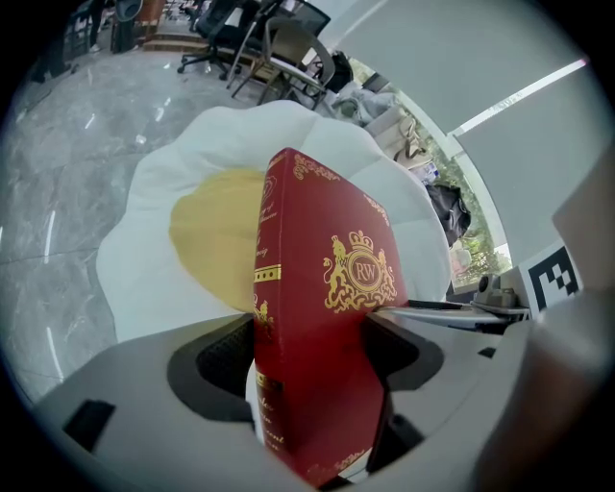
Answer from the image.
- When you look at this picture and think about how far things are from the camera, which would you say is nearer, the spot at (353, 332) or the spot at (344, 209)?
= spot at (353, 332)
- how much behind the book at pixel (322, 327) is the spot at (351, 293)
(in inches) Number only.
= 0.8
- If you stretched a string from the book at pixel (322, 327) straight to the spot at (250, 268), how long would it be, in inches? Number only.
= 8.9
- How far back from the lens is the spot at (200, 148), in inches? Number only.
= 10.6
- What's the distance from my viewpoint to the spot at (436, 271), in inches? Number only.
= 11.5
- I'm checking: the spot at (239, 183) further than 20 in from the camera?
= no
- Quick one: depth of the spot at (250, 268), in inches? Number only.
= 10.3
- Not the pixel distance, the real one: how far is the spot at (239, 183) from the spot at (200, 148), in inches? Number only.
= 5.6
